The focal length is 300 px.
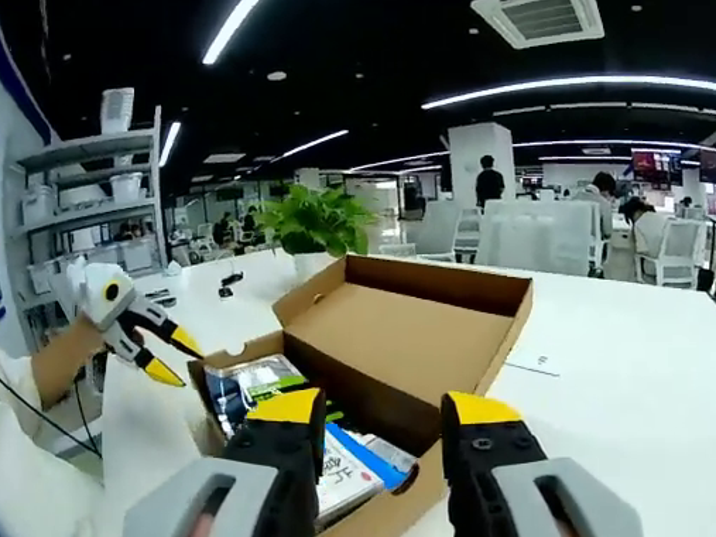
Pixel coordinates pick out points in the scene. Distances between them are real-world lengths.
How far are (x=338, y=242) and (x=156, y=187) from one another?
6.223 feet

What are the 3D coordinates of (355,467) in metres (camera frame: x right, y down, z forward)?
(-0.004, 0.137, 0.172)

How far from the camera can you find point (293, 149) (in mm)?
5166

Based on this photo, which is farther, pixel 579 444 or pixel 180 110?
pixel 180 110

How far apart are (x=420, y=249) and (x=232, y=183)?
4824mm

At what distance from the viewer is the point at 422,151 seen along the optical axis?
4.995 metres

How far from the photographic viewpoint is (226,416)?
0.852 feet

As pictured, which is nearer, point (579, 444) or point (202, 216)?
point (579, 444)

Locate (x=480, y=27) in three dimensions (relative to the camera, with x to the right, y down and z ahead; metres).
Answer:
(1.067, -2.154, 1.823)

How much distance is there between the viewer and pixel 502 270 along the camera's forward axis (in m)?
0.976

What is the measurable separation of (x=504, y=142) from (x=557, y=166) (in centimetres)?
118.7

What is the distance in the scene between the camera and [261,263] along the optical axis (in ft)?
5.104

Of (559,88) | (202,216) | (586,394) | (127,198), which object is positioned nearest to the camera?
(586,394)

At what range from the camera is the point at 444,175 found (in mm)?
5037

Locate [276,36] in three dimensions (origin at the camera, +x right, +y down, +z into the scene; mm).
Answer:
(-799, -2137, 2047)

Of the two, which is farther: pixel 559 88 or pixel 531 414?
pixel 559 88

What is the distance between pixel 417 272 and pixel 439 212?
1788mm

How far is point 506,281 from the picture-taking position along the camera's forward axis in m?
0.296

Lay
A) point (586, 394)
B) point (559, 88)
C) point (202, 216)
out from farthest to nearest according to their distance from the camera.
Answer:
point (202, 216) → point (559, 88) → point (586, 394)

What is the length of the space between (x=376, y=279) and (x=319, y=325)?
115 millimetres

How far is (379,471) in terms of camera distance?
0.193 m

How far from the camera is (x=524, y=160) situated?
4970 mm

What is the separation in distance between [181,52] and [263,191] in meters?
3.751
